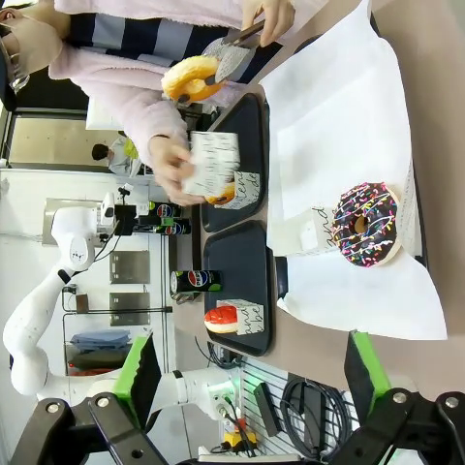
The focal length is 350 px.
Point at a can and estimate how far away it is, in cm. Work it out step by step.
Position in the image: (192, 281)
Edge pixels: (171, 283), (220, 280)
Apparent size = sqrt((220 - 171)**2 + (283 - 280)**2) = 49 px
Actual size ~ 10.7 cm
Distance from the camera = focal length * actual size / apparent size = 350 * 10.7 / 49 = 76.4 cm
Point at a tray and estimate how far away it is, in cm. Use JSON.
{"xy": [236, 252], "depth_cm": 70.2}
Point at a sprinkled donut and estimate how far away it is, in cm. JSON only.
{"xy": [363, 223], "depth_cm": 35.2}
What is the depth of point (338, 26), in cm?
40.5
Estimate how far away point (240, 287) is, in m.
0.686
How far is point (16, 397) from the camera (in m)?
3.146
